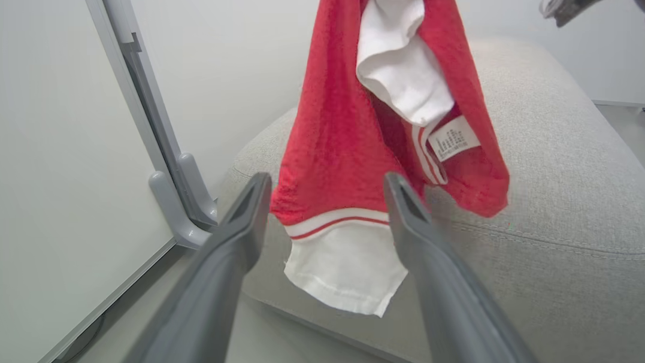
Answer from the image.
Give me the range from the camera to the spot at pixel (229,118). 78.2 centimetres
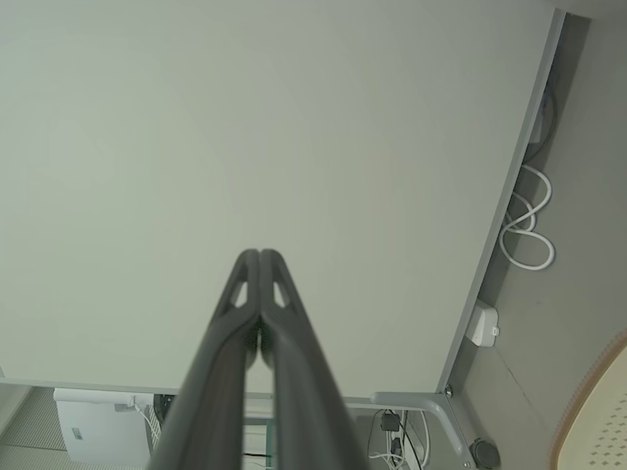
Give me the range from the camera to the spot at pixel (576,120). 68.0 centimetres
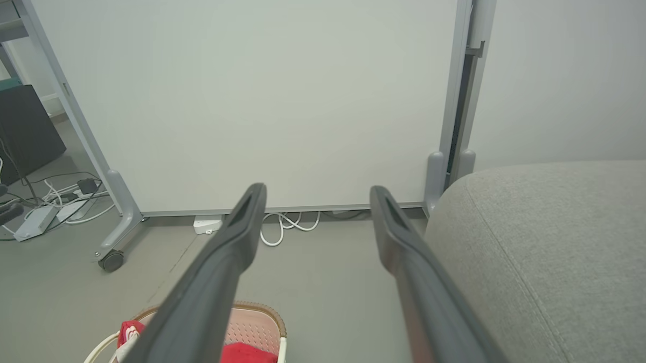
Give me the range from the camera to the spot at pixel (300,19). 55.7 centimetres
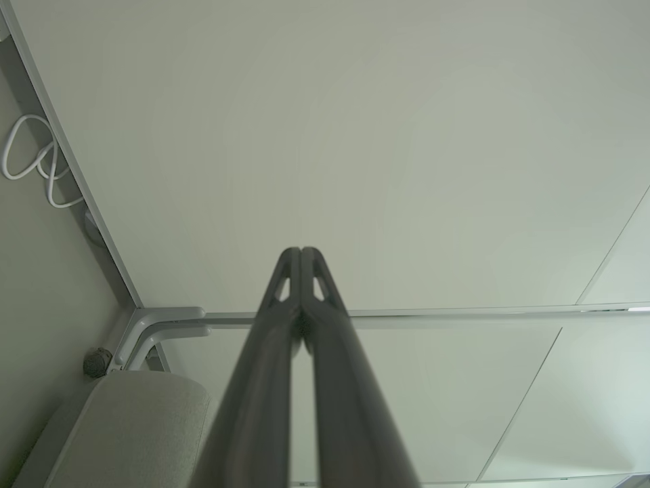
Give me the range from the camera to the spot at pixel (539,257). 80.8 centimetres
